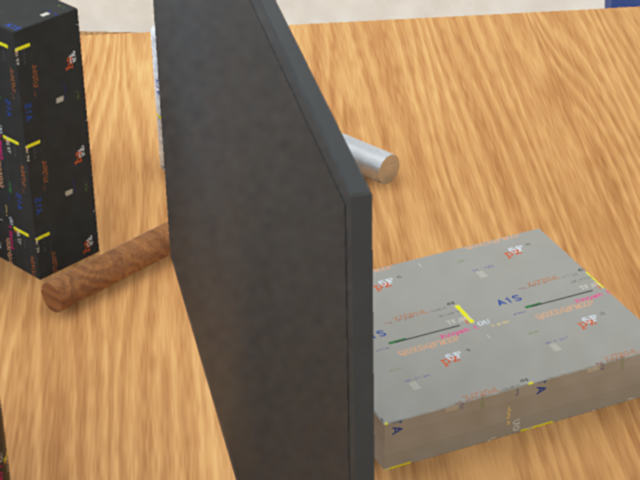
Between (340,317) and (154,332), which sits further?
(154,332)

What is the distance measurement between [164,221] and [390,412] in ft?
1.249

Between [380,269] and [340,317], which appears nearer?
[340,317]

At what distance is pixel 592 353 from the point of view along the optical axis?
1.365m

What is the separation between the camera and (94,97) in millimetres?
1826

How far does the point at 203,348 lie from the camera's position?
4.170 ft

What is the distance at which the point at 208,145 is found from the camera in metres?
1.110

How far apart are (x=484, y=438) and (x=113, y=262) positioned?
34.8cm

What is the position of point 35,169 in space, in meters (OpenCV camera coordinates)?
(-0.218, -0.054, 1.497)

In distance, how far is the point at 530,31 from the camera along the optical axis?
1.935 m

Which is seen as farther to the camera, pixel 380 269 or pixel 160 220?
pixel 160 220

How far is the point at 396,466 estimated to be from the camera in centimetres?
131.9

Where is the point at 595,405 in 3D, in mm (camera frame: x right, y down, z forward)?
(194, 116, 1370)

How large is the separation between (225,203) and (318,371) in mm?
255

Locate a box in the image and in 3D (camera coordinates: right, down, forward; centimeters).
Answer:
(493,346), at (12.2, 7.5, 137.6)

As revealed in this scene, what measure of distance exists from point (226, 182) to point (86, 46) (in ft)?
2.973

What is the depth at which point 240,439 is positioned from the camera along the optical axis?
3.720 feet

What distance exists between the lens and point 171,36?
1229mm
